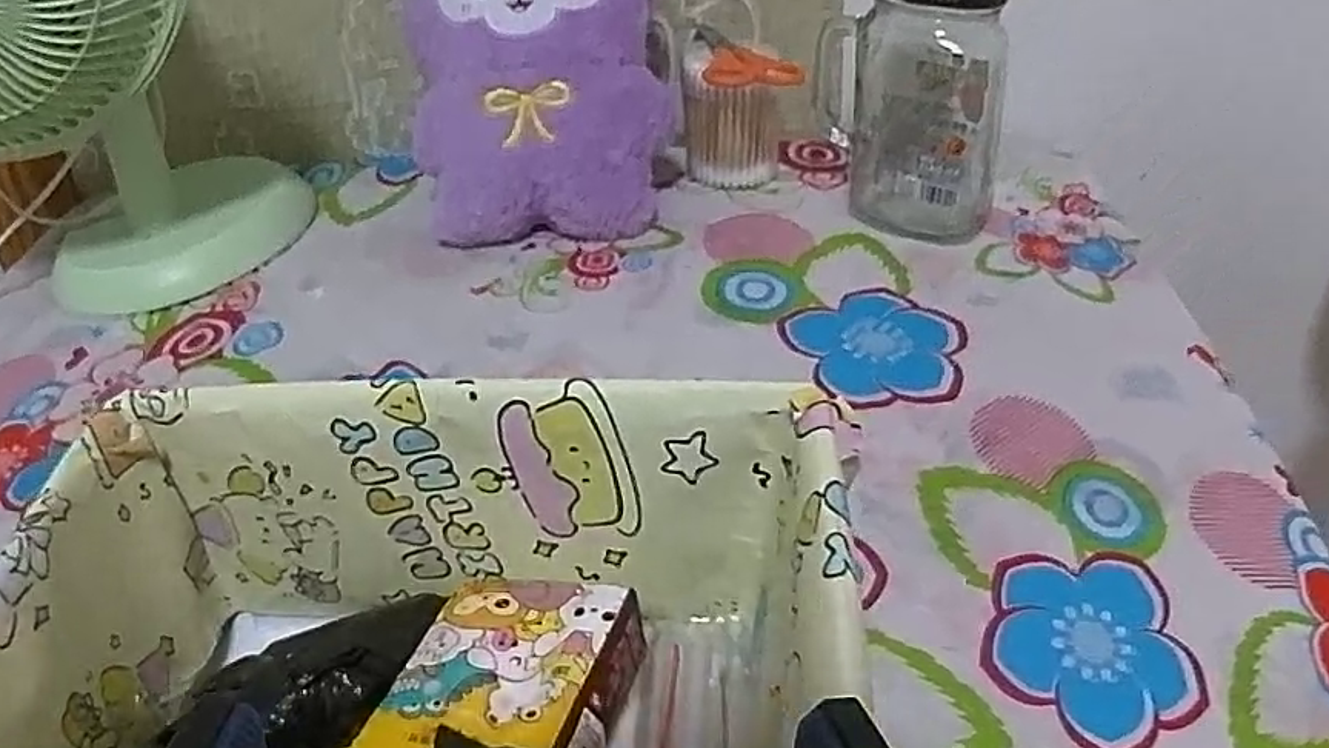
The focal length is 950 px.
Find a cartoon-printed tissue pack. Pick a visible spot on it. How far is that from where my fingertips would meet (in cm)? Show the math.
Where the fingertips would meet: at (534, 731), depth ≈ 12.9 cm
Cartoon-printed tissue pack: at (497, 694), depth ≈ 21.4 cm
Forward = object depth - fingertip depth = 21.4 - 12.9 = 8.5 cm
Right of the fingertips ≈ -0.8 cm
Down from the fingertips ≈ 1.5 cm
Straight-line distance = √(forward² + right² + down²) = √(8.5² + (-0.8)² + 1.5²) = 8.7 cm
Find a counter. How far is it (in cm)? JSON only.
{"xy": [1120, 479], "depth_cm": 31.4}
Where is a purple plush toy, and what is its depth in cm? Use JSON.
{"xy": [536, 63], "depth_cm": 44.8}
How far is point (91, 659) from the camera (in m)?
0.231
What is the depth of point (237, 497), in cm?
26.4
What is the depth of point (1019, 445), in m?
0.334
